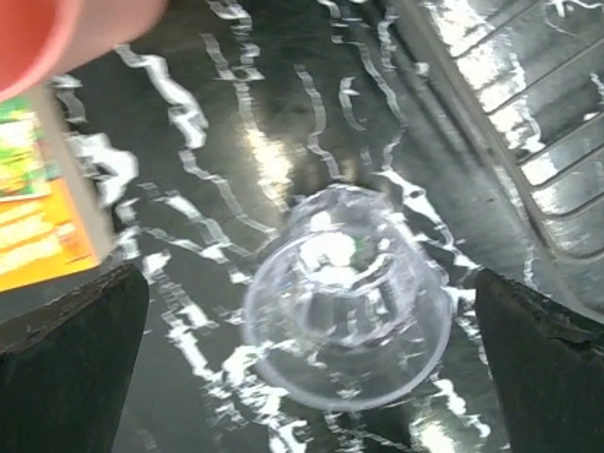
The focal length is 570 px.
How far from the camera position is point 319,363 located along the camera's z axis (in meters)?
0.30

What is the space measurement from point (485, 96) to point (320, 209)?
0.341ft

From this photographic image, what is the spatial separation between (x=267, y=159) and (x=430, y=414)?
0.19 meters

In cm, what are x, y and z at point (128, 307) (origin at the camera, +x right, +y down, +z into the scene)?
(-4.1, 1.9, 13.6)

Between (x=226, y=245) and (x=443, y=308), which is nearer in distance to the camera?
(x=443, y=308)

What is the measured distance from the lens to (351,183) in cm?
30.2

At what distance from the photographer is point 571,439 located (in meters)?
0.10

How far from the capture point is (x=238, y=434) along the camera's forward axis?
0.37 m

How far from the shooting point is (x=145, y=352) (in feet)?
1.15

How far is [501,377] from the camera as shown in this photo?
129mm

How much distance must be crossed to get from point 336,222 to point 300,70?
8.3 centimetres

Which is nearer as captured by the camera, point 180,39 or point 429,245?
point 180,39

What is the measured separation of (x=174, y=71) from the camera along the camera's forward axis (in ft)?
0.94

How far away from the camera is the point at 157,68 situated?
0.943 feet

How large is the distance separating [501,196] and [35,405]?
0.26 m

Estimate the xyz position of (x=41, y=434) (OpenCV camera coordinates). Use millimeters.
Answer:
(-43, 34, 95)

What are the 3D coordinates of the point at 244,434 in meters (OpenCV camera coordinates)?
(-0.037, 0.133, 0.366)

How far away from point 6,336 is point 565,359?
95 mm

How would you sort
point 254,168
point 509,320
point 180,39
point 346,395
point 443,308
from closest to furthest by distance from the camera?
point 509,320, point 443,308, point 346,395, point 180,39, point 254,168

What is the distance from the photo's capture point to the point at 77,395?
109mm

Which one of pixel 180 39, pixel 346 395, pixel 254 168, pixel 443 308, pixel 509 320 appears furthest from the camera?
pixel 254 168

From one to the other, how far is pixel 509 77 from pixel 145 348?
0.846 feet

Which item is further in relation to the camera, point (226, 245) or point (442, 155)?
point (226, 245)
